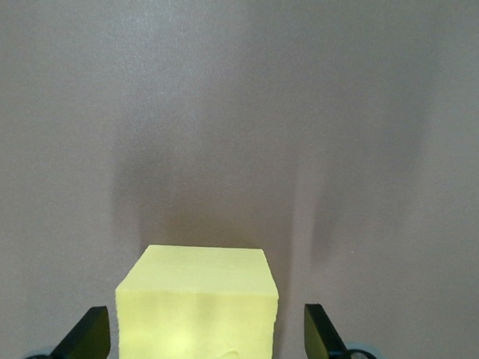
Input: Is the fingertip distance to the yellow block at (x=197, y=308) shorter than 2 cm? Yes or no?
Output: No.
